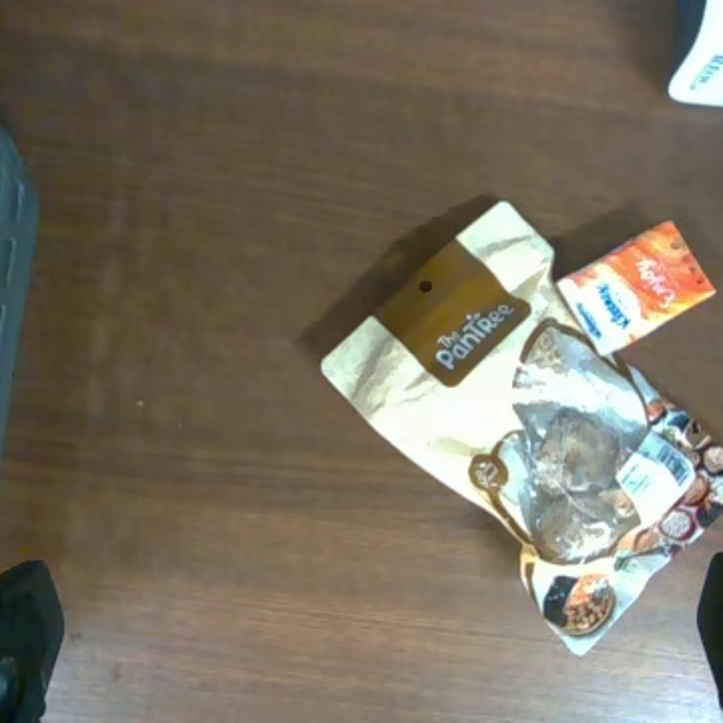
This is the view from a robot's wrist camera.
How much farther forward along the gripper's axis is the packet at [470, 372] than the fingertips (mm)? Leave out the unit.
254
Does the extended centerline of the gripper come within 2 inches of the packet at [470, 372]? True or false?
false
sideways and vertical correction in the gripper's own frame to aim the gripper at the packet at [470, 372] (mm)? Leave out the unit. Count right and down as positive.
48, 93
